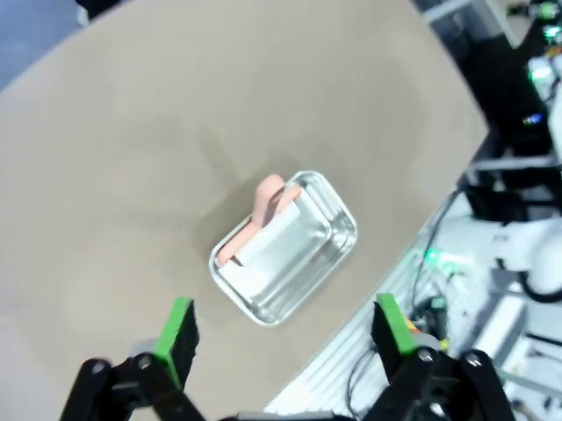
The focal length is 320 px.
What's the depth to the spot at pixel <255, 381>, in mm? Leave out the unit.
427
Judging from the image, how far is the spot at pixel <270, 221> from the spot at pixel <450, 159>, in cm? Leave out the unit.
43.5
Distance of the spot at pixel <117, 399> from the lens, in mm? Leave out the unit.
84
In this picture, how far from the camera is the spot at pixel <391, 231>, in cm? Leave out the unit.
51.6
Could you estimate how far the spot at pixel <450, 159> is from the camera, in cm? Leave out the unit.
58.0
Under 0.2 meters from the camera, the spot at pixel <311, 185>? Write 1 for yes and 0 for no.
0
